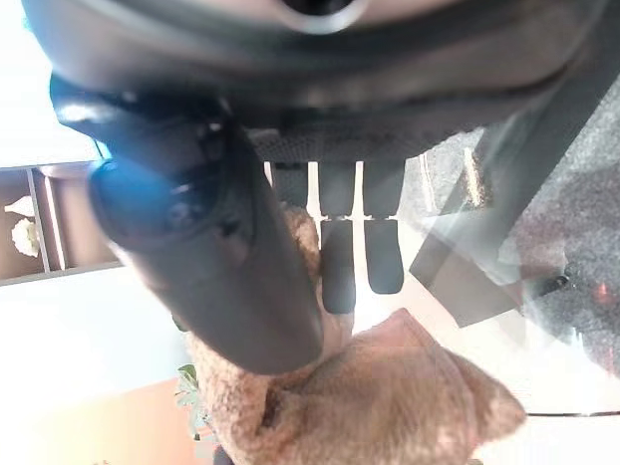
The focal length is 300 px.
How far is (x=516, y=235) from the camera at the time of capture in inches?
11.07

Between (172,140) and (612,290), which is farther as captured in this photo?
(612,290)

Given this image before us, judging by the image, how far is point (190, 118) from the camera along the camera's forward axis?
52mm

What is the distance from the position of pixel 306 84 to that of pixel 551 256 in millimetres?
294

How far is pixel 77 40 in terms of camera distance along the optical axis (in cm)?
4.3

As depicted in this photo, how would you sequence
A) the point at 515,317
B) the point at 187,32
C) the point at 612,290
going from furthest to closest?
1. the point at 515,317
2. the point at 612,290
3. the point at 187,32

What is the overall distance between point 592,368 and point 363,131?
30.4 cm

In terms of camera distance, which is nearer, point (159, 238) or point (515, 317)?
point (159, 238)

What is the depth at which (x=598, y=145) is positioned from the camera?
215 mm

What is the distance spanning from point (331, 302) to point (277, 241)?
0.049 m

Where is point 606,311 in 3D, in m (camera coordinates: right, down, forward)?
(0.221, 0.059, 0.223)

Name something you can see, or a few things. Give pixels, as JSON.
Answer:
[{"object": "cloth", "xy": [367, 414]}]

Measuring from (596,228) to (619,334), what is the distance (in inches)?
3.10

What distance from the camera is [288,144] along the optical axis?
69 millimetres

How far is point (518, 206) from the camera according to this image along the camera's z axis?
27.5cm

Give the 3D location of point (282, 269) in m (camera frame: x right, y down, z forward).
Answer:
(-0.006, 0.008, 0.065)

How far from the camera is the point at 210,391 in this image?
0.283 feet

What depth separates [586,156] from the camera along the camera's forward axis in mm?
223
